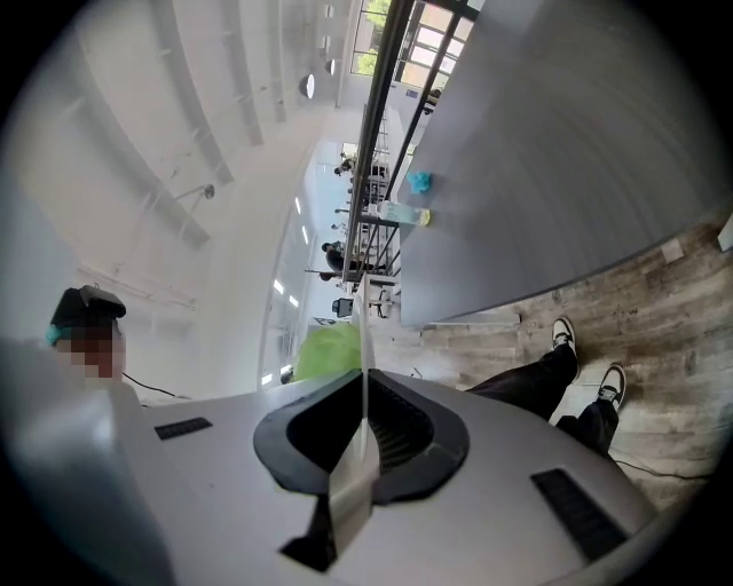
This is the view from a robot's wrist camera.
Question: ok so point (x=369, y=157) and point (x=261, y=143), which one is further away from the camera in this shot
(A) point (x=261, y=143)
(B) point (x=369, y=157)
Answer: A

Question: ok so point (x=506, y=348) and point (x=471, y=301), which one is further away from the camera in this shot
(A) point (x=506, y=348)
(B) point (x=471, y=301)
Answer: A

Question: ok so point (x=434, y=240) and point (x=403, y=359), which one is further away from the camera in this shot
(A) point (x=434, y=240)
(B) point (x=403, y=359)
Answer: B

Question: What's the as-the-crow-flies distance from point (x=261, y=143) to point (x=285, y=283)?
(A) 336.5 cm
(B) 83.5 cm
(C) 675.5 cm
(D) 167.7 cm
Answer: A

